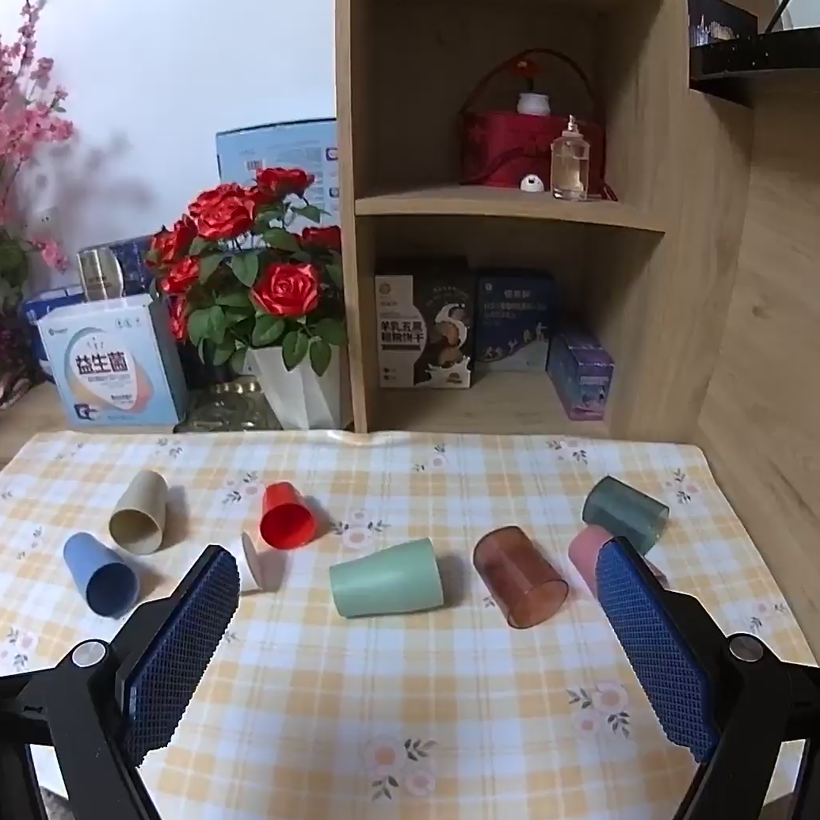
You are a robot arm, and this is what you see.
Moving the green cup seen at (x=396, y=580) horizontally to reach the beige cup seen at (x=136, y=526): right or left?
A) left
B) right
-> A
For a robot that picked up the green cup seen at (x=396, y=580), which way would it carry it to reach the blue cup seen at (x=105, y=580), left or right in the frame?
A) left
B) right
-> A
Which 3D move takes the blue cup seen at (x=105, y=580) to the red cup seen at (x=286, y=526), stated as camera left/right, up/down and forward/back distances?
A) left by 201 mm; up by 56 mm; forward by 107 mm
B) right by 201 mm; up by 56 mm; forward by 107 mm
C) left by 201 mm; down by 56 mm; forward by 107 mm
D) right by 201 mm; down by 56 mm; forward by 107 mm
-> B
